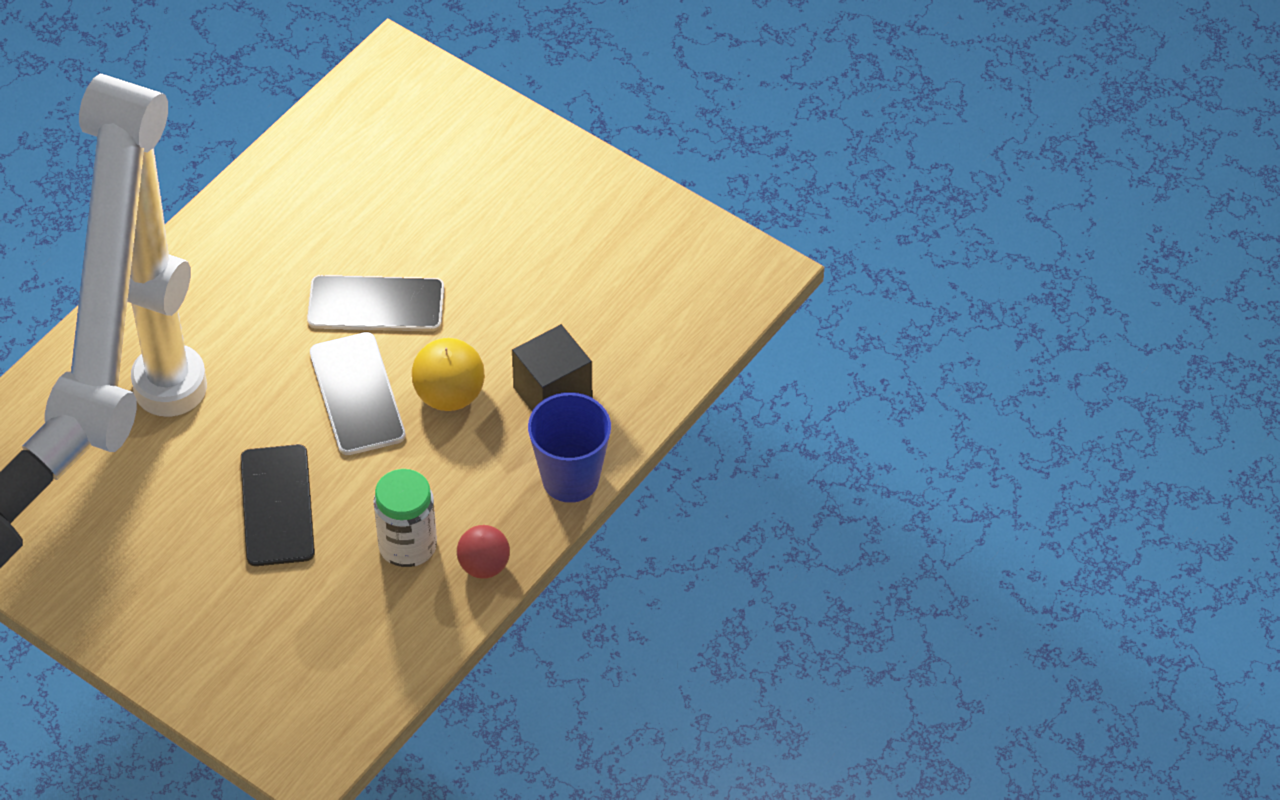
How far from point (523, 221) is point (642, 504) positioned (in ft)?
3.22

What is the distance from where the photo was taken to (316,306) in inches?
138.12

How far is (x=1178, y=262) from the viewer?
15.651 ft

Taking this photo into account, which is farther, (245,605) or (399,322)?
(399,322)

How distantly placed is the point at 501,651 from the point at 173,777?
1.589 ft

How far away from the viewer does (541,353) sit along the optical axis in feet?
11.13

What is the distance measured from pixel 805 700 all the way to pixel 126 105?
1608 millimetres

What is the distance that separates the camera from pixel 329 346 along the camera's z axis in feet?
11.40

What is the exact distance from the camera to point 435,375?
11.086 feet

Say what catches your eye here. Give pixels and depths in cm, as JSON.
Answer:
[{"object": "phone", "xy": [277, 505], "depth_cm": 334.8}, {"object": "jar", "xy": [405, 518], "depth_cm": 323.5}]

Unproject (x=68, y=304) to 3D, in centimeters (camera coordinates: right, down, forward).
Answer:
(-86.4, -14.4, 470.9)

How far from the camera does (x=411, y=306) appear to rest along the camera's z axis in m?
3.51

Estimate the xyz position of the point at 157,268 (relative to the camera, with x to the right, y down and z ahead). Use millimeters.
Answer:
(-504, -137, 3249)

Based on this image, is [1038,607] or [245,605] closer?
[245,605]

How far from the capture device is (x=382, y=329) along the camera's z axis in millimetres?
3496

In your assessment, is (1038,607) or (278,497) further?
(1038,607)

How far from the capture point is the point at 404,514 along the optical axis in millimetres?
3229

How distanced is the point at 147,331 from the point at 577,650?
119.2 cm
